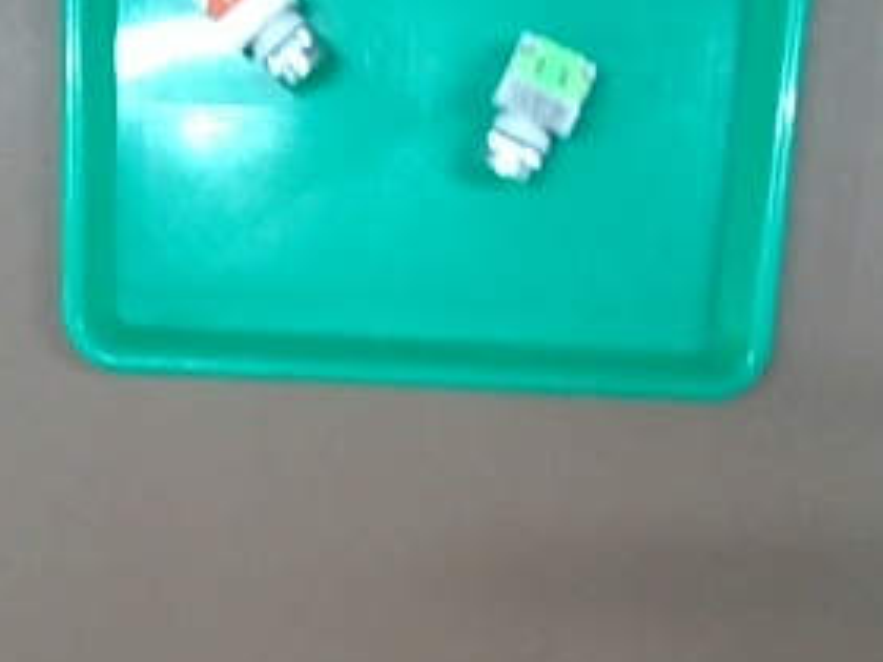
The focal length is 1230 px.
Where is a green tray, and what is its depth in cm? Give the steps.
Location: (323, 228)
Opposite edges: (66, 86), (794, 121)
Size in pixels = √((794 - 66)² + (121 - 86)²) = 729 px
Actual size ≈ 33.4 cm
Distance = focal length × actual size / size in pixels = 1230 × 33.4 / 729 = 56.4 cm
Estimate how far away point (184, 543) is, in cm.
62.4
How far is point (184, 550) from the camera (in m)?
0.625
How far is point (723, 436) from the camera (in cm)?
61.4
